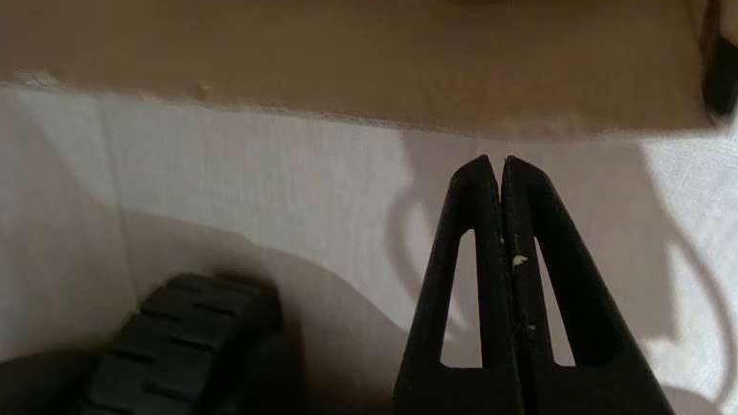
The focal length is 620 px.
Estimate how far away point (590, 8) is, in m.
0.187
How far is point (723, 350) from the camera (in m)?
0.353
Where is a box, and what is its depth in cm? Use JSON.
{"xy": [604, 49], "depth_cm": 16.4}
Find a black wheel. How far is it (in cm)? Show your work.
Position in the image: (168, 372)
Endpoints: (116, 336), (218, 402)
Size in pixels = √((218 - 116)² + (402 - 336)²) = 121 px
Real size ≈ 6.1 cm
Depth = focal length · real size / size in pixels = 620 · 6.1 / 121 = 31.3 cm
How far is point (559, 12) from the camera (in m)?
0.184
